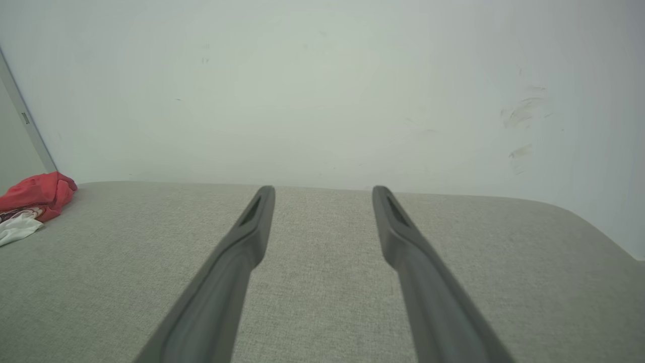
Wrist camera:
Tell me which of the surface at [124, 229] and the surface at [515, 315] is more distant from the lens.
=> The more distant is the surface at [124, 229].
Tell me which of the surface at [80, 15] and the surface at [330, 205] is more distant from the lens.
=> The more distant is the surface at [80, 15].
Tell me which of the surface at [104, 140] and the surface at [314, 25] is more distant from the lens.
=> The more distant is the surface at [104, 140].
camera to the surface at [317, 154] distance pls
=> That's 66 centimetres.
